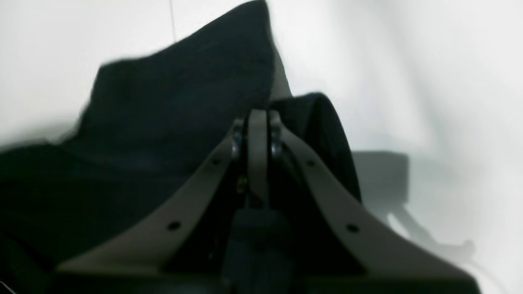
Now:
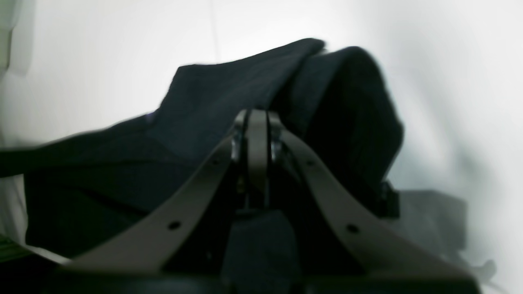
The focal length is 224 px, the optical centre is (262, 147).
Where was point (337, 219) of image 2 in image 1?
on the gripper
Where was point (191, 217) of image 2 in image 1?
on the gripper
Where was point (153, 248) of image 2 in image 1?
on the gripper
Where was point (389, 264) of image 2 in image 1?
on the gripper
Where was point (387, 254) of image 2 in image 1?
on the gripper
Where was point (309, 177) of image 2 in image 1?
on the gripper
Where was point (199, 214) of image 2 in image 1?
on the gripper
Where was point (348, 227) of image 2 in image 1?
on the gripper
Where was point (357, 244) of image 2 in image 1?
on the gripper
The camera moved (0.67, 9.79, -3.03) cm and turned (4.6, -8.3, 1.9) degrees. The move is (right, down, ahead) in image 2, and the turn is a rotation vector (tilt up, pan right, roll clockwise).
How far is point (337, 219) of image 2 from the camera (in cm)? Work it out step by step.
In image 1: it moves with the camera, so can't triangulate
Depth ≈ 6.0 cm
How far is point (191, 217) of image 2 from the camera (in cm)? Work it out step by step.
In image 1: it moves with the camera, so can't triangulate
Depth ≈ 6.1 cm
